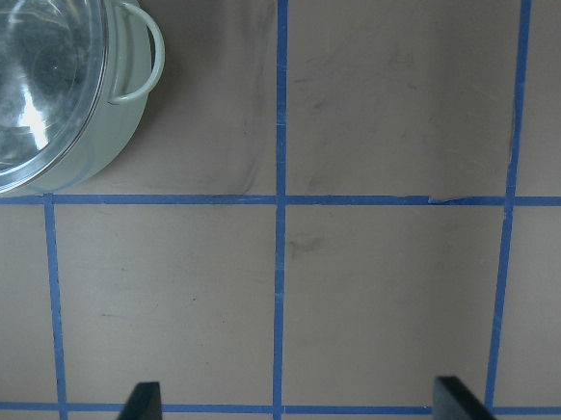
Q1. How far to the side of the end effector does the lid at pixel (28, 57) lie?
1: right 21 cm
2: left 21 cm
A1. 2: left 21 cm

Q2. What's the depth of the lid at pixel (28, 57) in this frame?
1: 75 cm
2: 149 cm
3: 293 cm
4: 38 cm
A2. 4: 38 cm

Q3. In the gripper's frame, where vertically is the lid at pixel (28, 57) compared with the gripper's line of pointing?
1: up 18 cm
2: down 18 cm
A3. 1: up 18 cm

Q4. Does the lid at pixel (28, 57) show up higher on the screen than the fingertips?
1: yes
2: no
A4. 1: yes

